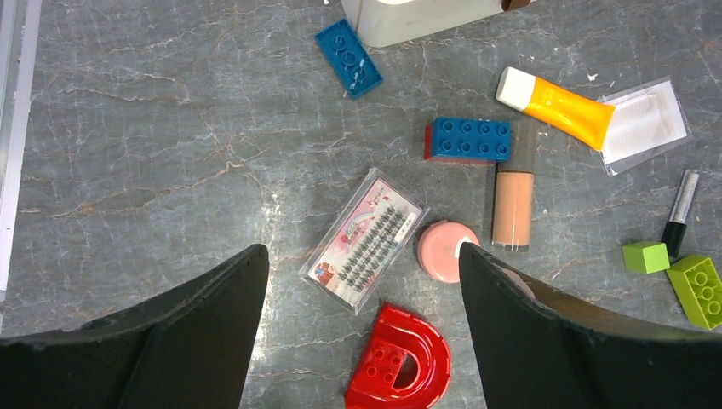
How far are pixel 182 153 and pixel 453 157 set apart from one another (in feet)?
0.76

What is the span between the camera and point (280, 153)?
1.071 feet

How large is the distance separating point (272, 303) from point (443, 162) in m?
0.20

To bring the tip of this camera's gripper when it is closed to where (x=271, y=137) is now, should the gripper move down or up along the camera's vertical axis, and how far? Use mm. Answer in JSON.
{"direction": "up", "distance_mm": 79}

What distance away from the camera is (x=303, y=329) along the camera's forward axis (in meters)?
0.33

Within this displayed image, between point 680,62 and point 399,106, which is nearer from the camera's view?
point 399,106

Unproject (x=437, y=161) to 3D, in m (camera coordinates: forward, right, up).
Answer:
(0.340, 0.065, 0.041)

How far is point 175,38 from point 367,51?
0.548 feet

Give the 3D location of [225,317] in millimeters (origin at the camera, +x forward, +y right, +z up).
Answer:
(101, -39, -31)

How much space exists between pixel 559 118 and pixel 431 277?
189 millimetres

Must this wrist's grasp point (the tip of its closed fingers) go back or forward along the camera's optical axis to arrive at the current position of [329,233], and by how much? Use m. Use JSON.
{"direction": "forward", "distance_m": 0.182}

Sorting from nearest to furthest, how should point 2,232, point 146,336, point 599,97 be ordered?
point 146,336 < point 2,232 < point 599,97

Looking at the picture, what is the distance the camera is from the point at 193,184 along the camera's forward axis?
1.043 feet

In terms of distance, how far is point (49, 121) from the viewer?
1.000 ft

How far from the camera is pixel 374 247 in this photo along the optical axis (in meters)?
0.33

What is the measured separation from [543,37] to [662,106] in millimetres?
143

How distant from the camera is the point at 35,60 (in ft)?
1.00

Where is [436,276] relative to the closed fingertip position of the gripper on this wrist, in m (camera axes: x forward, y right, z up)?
(0.177, 0.064, -0.044)

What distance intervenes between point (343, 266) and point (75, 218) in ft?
0.76

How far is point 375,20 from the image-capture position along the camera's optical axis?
11.41 inches

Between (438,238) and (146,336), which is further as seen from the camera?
(438,238)

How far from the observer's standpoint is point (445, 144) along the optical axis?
0.30m

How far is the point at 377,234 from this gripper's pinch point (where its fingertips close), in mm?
186

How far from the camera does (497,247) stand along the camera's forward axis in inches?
13.69

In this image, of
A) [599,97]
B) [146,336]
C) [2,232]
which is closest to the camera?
[146,336]

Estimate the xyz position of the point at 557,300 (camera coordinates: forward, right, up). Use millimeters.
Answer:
(87, 46, -23)
